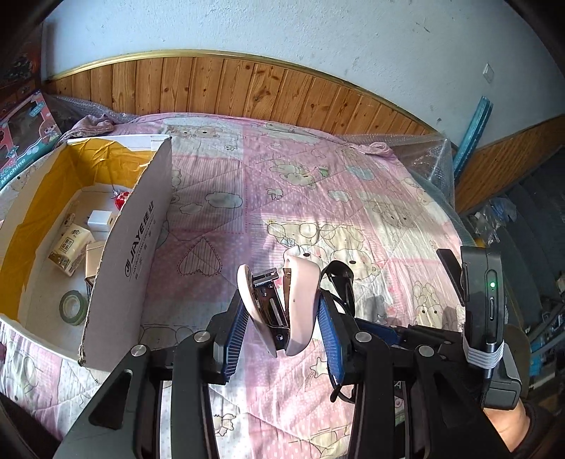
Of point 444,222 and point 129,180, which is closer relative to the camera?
point 129,180

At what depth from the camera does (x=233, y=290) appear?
0.276m

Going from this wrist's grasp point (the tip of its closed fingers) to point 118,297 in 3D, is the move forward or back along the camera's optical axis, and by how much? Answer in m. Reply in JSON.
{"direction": "forward", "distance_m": 0.020}

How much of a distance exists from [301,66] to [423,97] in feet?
1.708

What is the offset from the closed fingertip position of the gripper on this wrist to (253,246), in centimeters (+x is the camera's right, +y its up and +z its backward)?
(-4.5, 2.4, -20.0)

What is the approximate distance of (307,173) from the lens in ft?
1.696

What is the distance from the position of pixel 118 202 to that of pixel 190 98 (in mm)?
431

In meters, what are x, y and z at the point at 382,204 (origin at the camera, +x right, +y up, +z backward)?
(0.268, 0.094, -0.529)

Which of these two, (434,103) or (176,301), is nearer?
(176,301)

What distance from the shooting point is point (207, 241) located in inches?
12.32

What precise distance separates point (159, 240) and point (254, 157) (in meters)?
0.311

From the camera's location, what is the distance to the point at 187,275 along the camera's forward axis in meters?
0.269

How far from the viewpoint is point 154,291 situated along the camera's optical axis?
0.240 metres

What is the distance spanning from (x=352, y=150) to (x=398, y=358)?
788 millimetres

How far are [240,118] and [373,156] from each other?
50.2 cm

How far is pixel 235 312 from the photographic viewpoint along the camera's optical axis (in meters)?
0.092

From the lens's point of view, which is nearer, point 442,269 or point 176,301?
point 176,301

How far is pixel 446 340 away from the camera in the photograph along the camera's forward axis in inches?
5.37

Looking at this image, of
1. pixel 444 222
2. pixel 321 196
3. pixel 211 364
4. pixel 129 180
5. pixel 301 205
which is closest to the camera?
pixel 211 364

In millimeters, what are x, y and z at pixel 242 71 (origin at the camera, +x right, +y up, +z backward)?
(-118, 493, -488)

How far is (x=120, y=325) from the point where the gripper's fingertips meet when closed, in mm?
159

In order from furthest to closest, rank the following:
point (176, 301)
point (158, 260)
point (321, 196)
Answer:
point (321, 196) > point (158, 260) > point (176, 301)

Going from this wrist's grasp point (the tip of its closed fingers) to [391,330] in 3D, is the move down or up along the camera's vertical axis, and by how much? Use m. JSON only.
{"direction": "down", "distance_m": 0.052}

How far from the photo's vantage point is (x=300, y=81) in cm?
54.1

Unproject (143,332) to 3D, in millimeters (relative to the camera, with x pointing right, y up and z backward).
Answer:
(-165, -111, -203)

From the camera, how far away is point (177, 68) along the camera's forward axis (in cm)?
42.6

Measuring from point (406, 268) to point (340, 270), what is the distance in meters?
0.272
